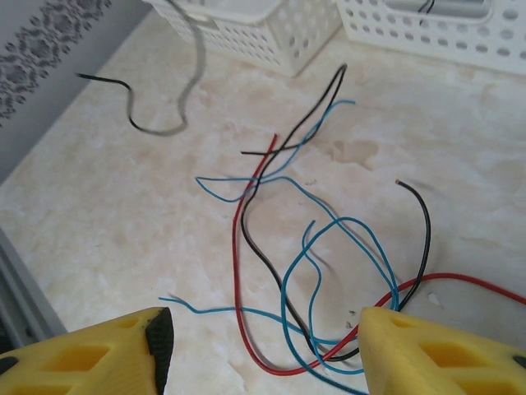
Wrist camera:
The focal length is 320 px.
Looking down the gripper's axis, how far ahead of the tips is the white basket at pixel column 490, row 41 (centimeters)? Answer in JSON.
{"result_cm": 18.5}
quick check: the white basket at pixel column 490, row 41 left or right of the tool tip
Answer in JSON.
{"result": "right"}
